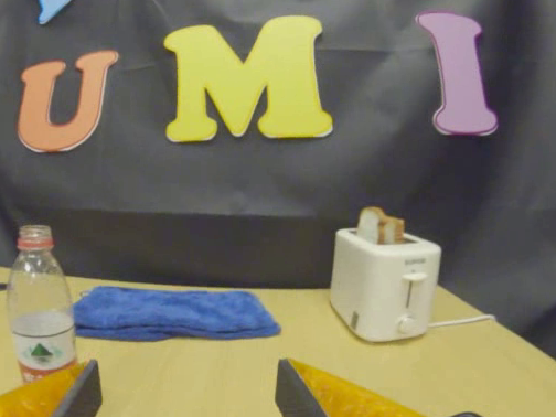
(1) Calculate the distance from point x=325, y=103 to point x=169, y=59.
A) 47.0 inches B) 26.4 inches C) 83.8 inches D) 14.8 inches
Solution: D
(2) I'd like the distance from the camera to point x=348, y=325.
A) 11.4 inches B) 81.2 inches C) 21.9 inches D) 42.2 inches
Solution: C
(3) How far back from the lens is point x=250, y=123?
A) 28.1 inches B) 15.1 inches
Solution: A
